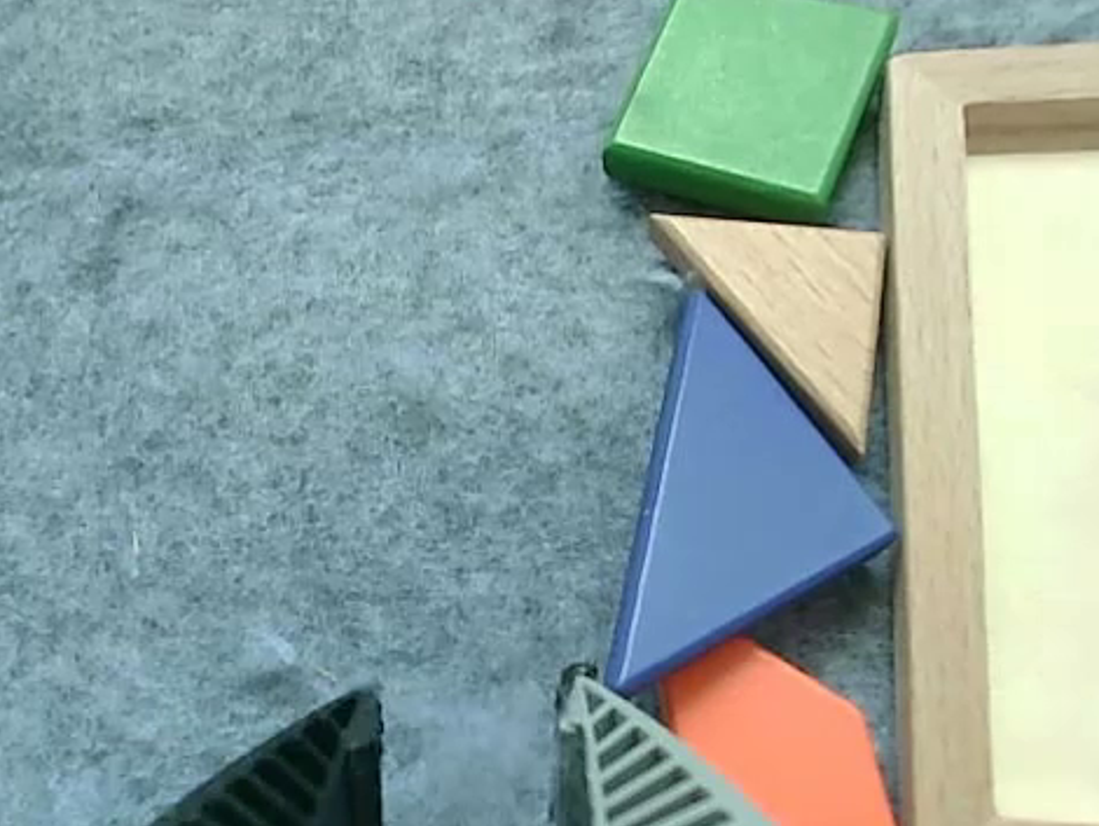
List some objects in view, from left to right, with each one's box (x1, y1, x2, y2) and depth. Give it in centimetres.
- blue triangle block: [608, 292, 896, 693]; 14.3 cm
- wooden triangle block: [652, 215, 884, 459]; 15.2 cm

